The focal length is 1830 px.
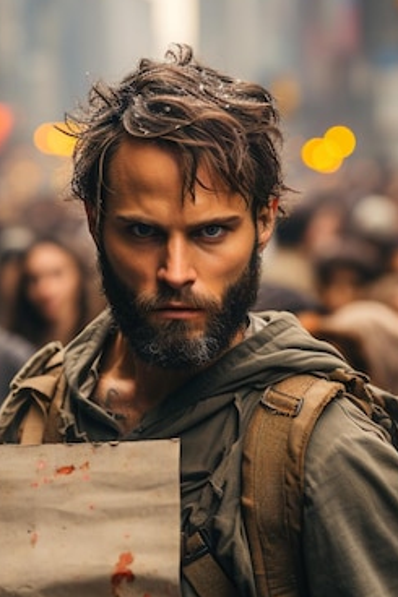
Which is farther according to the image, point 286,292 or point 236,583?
point 286,292

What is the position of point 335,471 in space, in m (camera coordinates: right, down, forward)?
(0.19, 0.25, 2.60)

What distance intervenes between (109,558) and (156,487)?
0.41ft

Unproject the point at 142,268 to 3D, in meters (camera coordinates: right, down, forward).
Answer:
(-0.09, -0.05, 2.76)

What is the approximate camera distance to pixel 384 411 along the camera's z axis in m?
2.82

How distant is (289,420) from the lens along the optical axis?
2.65 m

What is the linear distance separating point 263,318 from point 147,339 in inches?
10.4

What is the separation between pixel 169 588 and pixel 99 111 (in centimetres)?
78

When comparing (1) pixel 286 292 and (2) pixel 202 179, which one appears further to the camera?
(1) pixel 286 292

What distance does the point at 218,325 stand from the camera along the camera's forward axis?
275cm

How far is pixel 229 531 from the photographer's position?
266 centimetres

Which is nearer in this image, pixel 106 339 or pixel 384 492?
pixel 384 492

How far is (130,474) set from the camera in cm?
267

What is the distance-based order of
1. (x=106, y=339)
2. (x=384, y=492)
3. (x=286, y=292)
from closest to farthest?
(x=384, y=492), (x=106, y=339), (x=286, y=292)

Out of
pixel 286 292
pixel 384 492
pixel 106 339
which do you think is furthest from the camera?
pixel 286 292

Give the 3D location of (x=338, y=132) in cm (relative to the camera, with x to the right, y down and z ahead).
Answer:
(310, -370, 4091)

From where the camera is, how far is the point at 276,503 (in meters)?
2.63

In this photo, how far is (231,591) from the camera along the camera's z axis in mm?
2659

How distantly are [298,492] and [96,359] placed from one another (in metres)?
0.61

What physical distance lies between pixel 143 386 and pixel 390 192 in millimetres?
30219

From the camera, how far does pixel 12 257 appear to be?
973 cm

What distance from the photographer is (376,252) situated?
1146 centimetres

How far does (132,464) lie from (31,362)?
0.57m
